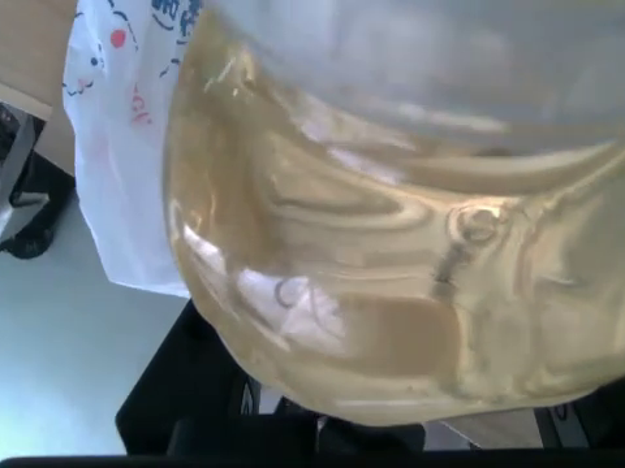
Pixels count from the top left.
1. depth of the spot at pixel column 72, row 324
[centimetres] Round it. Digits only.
164
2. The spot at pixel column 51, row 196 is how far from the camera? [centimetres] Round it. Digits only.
165
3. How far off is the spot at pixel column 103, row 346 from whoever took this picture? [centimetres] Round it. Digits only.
154
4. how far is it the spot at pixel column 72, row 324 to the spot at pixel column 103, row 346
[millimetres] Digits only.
197
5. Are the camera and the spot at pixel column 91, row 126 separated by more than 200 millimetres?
Yes.
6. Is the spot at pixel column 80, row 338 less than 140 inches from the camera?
Yes.
